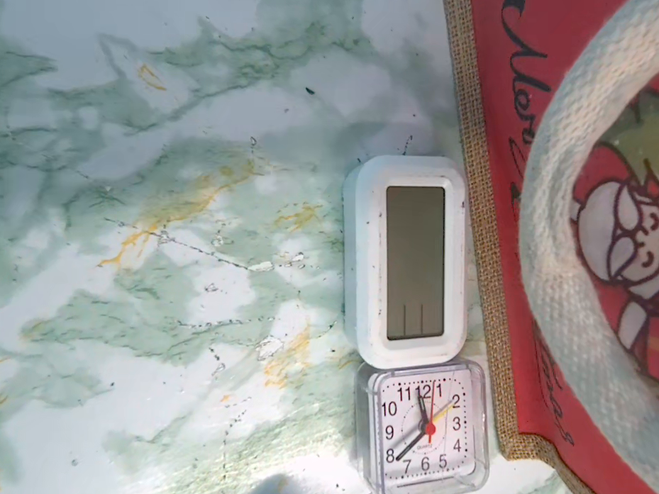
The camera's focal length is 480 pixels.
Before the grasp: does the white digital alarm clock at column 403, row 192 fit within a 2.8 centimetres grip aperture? Nope
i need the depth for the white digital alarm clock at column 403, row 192 Somewhere near 21.1 centimetres.
